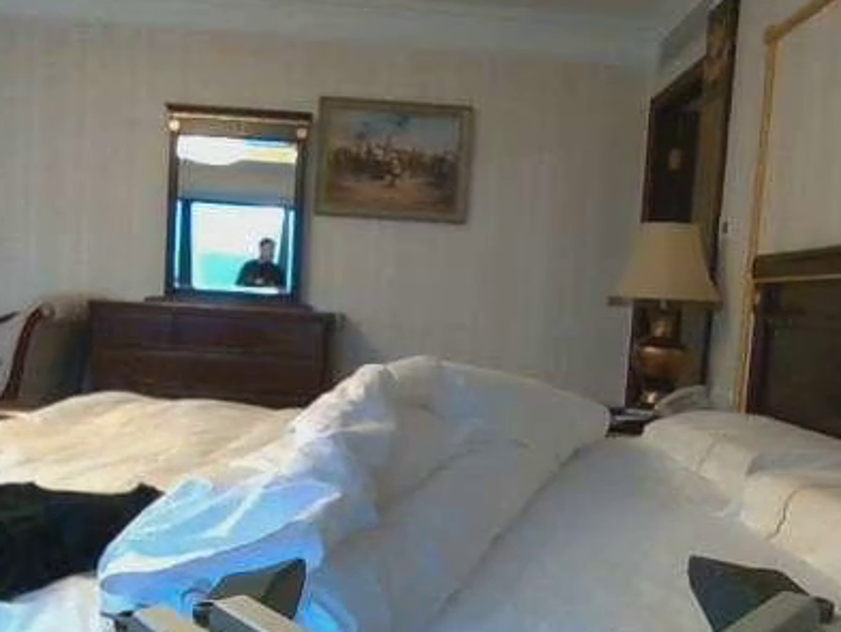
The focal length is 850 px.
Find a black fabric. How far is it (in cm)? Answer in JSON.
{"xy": [5, 540], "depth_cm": 96.2}
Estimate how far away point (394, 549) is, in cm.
102.0
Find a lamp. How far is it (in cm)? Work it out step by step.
Position in the image: (666, 273)
Endpoints: (649, 224), (684, 368)
Size in pixels = sqrt((684 - 649)^2 + (368 - 224)^2) = 148 px
Actual size ≈ 54.6 cm
Depth = focal length * actual size / size in pixels = 850 * 54.6 / 148 = 313.6 cm
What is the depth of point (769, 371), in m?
2.63
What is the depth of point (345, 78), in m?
4.23
